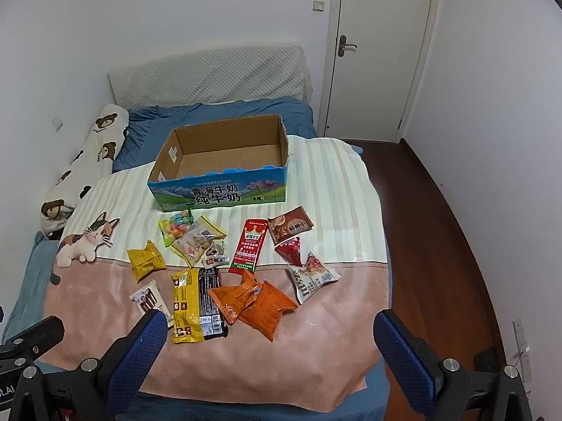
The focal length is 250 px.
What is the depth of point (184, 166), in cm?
71.9
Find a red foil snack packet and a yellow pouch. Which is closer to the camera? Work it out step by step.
Red foil snack packet: pixel (288, 225), depth ~ 56.3 cm
Yellow pouch: pixel (188, 330), depth ~ 44.9 cm
Compare the depths: 44.9 < 56.3
Closer to the camera: yellow pouch
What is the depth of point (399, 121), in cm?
198.0
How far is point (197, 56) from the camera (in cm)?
138.2
